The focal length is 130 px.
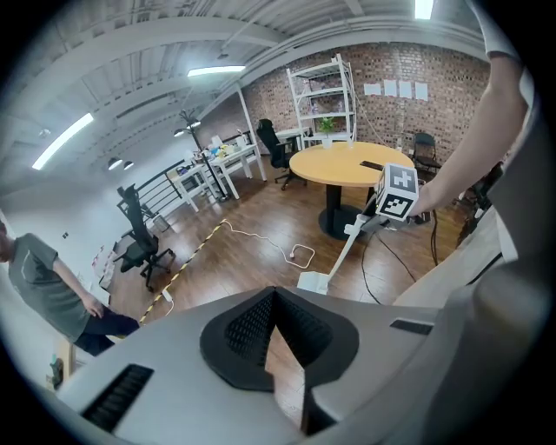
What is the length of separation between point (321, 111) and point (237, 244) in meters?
3.16

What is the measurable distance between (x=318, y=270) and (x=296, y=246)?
33.3 cm

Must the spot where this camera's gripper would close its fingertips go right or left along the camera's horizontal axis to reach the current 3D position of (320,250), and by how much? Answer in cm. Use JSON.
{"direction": "right", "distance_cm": 43.0}

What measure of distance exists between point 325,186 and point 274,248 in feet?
4.43

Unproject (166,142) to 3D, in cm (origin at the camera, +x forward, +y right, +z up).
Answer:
(433.3, -479.4, 339.4)

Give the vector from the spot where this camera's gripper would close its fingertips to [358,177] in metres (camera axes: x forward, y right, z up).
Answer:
(0.516, 0.453, 0.280)

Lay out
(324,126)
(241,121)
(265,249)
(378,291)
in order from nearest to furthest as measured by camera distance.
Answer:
1. (378,291)
2. (324,126)
3. (265,249)
4. (241,121)

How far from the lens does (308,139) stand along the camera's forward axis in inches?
92.91

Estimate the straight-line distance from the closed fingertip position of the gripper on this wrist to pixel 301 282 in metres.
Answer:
1.02

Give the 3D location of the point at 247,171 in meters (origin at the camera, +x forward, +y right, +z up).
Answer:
(2.920, -0.628, 1.108)

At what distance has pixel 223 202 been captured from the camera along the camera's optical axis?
2412 mm

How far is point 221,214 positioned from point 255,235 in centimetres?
91.6

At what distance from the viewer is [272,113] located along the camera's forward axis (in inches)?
121.88

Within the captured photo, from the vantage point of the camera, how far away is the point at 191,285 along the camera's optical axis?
1184 mm

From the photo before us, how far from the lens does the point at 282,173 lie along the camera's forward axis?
2754 mm

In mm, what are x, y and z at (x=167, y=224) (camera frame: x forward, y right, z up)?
(2232, -2178, -117)

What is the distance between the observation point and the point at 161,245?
73.51 inches

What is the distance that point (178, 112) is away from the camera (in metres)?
3.80

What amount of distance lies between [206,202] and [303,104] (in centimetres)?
318.7

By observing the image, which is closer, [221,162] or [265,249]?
[265,249]

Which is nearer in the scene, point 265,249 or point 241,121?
point 265,249

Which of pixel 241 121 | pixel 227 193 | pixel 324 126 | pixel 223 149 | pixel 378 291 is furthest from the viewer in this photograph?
pixel 241 121

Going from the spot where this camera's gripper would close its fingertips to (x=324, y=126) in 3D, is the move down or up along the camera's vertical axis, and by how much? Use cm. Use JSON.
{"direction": "up", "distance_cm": 88.5}

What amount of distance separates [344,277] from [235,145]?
8.726 feet

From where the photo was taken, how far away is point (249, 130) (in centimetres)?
377.4

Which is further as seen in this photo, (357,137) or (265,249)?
(357,137)

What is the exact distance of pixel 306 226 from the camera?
57.67 inches
